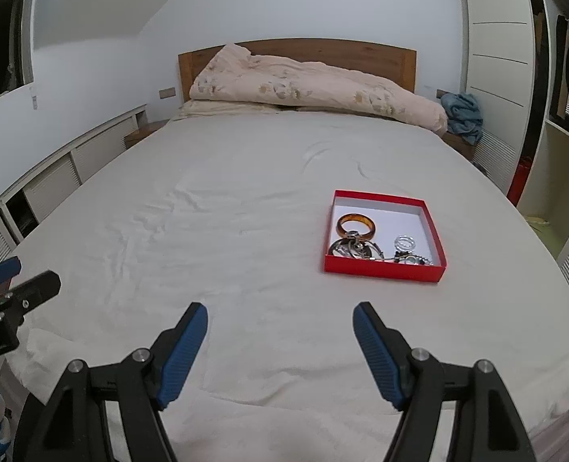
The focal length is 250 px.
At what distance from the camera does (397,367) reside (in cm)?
6.8

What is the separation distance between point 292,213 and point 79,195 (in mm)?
816

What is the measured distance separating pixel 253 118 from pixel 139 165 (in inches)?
26.42

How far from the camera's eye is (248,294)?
1.160 ft

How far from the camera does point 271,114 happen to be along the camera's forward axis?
4.269 ft

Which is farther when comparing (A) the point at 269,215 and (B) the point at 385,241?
(A) the point at 269,215

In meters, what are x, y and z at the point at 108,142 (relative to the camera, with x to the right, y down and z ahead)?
(-1.336, -0.693, 1.448)

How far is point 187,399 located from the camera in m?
0.225

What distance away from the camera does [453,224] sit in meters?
0.473

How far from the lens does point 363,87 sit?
4.011 ft

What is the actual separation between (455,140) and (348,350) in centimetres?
174.4

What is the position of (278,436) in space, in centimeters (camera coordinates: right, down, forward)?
(-0.6, 21.9, 19.5)

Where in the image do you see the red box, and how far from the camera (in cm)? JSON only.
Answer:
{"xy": [385, 268], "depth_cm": 35.1}

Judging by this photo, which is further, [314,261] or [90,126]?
[90,126]

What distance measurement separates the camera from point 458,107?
4.154 ft

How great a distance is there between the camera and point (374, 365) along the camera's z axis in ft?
0.271

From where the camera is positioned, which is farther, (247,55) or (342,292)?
(247,55)

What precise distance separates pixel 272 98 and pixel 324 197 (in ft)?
3.380
